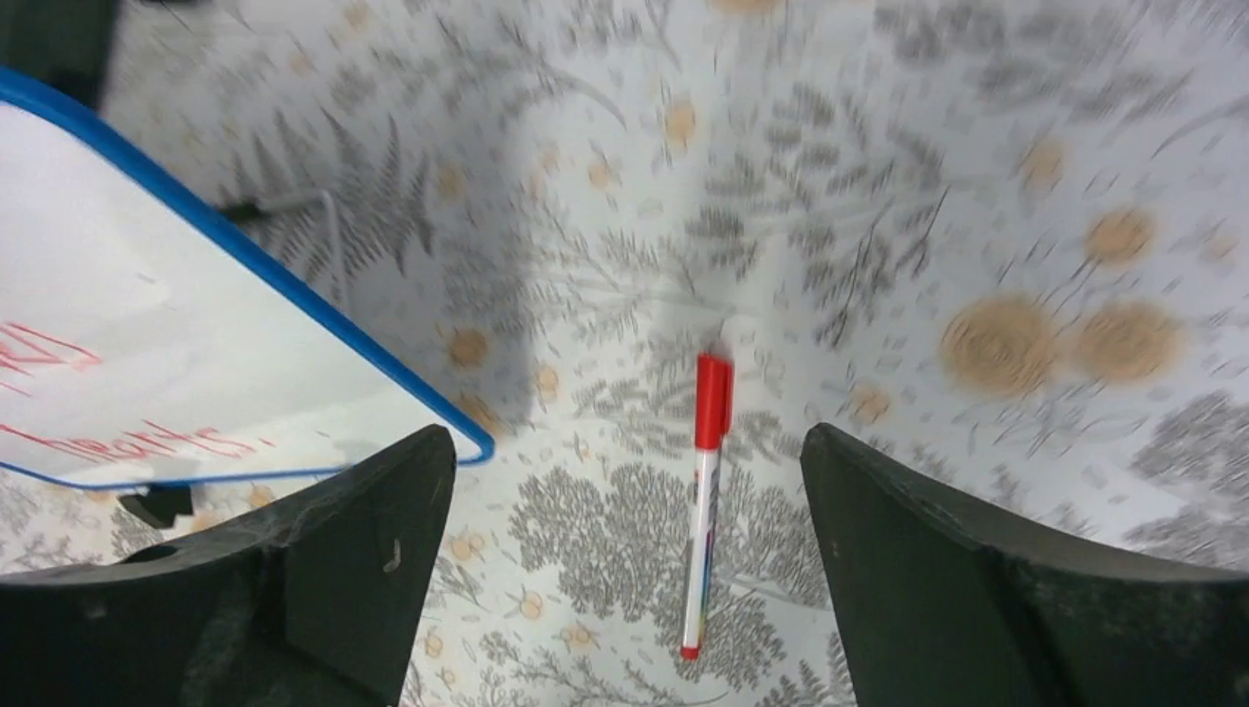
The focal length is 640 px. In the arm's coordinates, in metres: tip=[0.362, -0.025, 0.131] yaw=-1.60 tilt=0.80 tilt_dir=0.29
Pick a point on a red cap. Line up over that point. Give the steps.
Red cap: pixel (713, 394)
Where the gripper would land: (723, 365)
Error right in the picture ≈ -0.004 m
Error up in the picture ≈ -0.012 m
Picture right, in the arm's axes = (cos(yaw), sin(yaw)) = (cos(-1.60), sin(-1.60)) = (-0.029, -1.000)
Picture up, in the arm's axes = (-sin(yaw), cos(yaw)) = (1.000, -0.029)
Move = error right × picture right + error up × picture up = -0.004 × (-0.029, -1.000) + (-0.012) × (1.000, -0.029) = (-0.012, 0.004) m
New position = tip + move = (0.362, -0.025) + (-0.012, 0.004) = (0.350, -0.021) m
Length of the move = √((-0.012)² + 0.004²) = 0.013 m
Lined up already (within 0.02 m)? 0.013 < 0.02, so yes
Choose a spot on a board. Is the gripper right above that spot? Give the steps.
Board: pixel (193, 374)
Where the gripper would land: (723, 365)
Error right in the picture ≈ -0.186 m
Error up in the picture ≈ 0.001 m
Picture right, in the arm's axes = (cos(yaw), sin(yaw)) = (cos(-1.60), sin(-1.60)) = (-0.029, -1.000)
Picture up, in the arm's axes = (-sin(yaw), cos(yaw)) = (1.000, -0.029)
Move = error right × picture right + error up × picture up = -0.186 × (-0.029, -1.000) + 0.001 × (1.000, -0.029) = (0.006, 0.186) m
New position = tip + move = (0.362, -0.025) + (0.006, 0.186) = (0.368, 0.161) m
Length of the move = √(0.006² + 0.186²) = 0.186 m
Lined up (within 0.02 m)? 0.186 ≥ 0.02, so no
